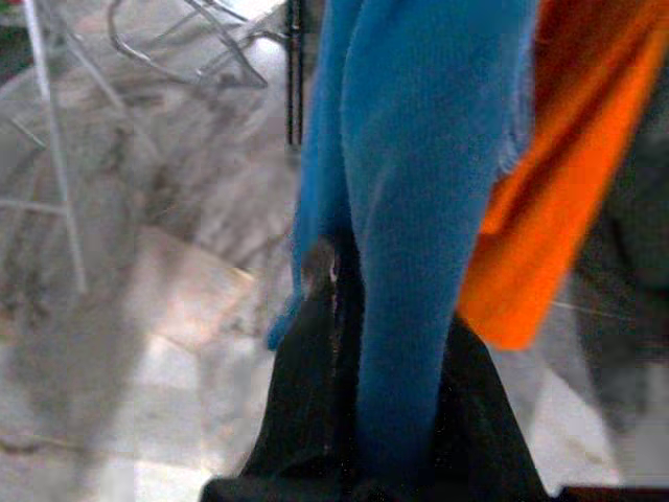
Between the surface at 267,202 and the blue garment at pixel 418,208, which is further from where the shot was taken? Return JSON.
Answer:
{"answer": "surface at 267,202"}
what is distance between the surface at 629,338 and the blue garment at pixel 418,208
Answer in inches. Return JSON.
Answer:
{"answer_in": 39.3}
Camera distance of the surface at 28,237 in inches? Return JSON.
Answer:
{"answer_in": 40.1}
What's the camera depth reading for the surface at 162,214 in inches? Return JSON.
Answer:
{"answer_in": 41.3}
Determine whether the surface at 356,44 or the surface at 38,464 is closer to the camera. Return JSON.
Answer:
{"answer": "surface at 356,44"}
